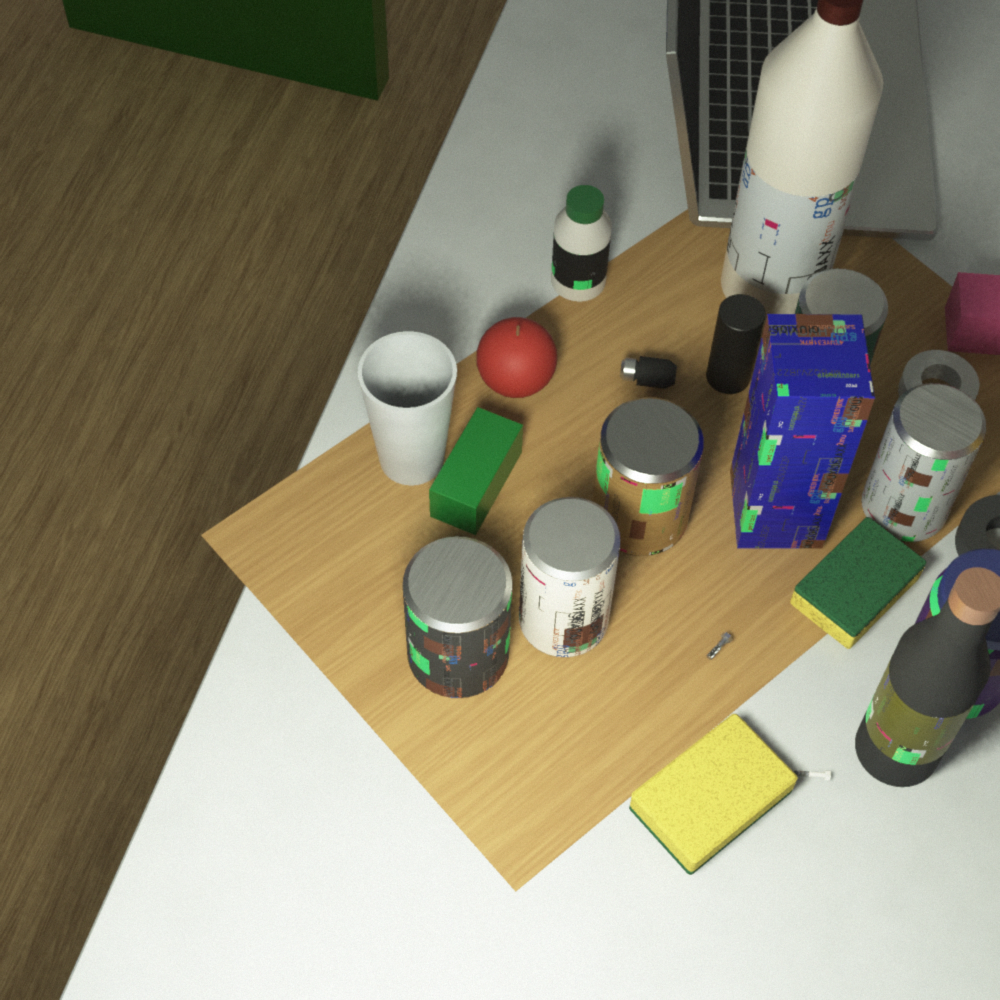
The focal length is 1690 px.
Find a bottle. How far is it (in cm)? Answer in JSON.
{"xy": [802, 157], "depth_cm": 123.1}
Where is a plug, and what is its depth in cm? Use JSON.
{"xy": [649, 371], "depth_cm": 134.2}
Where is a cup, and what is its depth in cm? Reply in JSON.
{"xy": [408, 384], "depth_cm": 128.4}
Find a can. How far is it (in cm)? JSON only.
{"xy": [457, 616], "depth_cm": 112.2}
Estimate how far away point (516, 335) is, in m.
1.311
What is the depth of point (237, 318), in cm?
248.3
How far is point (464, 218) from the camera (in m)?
1.452
